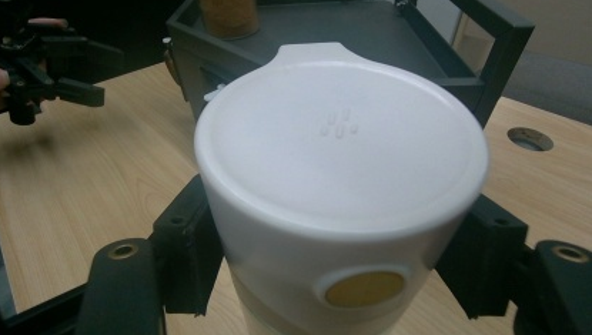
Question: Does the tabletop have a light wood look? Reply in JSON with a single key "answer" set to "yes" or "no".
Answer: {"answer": "yes"}

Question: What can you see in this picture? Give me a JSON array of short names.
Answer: ["white container with a lid", "dark gripper jaws", "wooden tabletop", "dark grey tray or shelf", "brown cylindrical object", "another dark gripper", "round hole in the tabletop"]

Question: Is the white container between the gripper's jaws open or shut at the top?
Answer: Shut, with a lid on

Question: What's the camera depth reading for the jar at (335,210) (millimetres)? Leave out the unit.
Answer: 50

